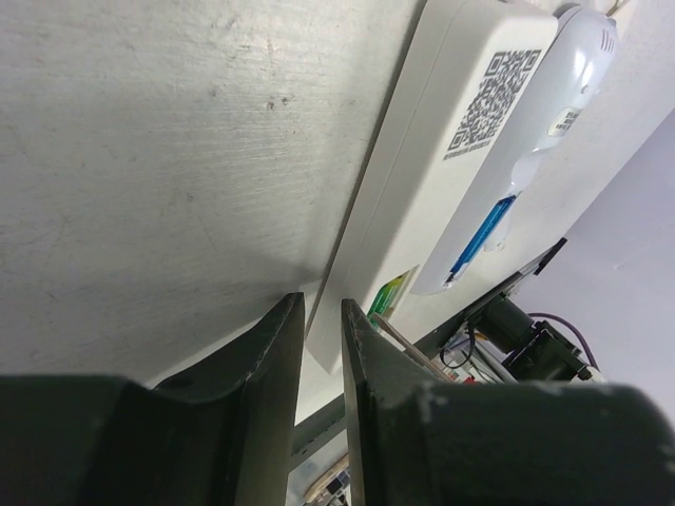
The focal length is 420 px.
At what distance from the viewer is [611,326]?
30.03 inches

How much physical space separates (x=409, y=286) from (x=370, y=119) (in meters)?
0.079

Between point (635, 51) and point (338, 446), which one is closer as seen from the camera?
point (635, 51)

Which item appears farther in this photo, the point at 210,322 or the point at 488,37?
the point at 210,322

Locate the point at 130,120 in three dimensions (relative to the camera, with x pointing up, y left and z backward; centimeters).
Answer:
(2.2, 3.3, -6.7)

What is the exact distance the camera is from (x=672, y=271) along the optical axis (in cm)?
67.7

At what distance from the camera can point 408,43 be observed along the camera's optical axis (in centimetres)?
10.2

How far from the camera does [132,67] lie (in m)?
0.062

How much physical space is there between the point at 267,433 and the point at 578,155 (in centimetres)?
36.5

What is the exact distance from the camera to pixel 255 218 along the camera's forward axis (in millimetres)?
107

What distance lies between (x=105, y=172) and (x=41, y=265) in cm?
2.1

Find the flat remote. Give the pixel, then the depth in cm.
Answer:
[422, 190], 11.5 cm

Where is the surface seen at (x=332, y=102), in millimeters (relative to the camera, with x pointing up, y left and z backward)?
(36, 1, -97)

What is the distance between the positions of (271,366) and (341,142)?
0.060 meters

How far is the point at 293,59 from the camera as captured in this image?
8.1 cm

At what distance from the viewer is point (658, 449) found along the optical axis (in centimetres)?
3.1

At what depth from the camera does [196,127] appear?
7.6cm
